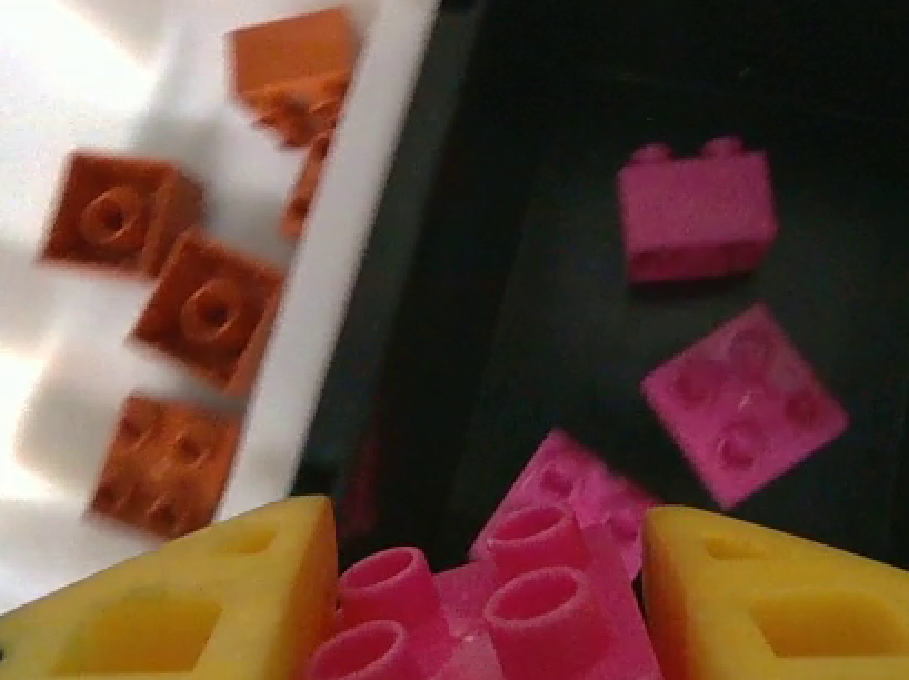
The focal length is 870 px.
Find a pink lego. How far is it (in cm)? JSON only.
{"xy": [518, 650], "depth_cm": 6.9}
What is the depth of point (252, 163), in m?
0.24
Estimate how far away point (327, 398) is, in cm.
14.5
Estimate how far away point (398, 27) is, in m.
0.16
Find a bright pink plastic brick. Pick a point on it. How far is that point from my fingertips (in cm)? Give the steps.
Where the fingertips would meet: pixel (495, 547), depth: about 9.3 cm
Bright pink plastic brick: pixel (741, 401), depth: about 18.5 cm
Forward = object depth - fingertip depth = 18.5 - 9.3 = 9.2 cm
Right of the fingertips: about 5.4 cm
Down from the fingertips: about 0.4 cm
Total distance = sqrt(forward^2 + right^2 + down^2) = sqrt(9.2^2 + 5.4^2 + 0.4^2) = 10.7 cm
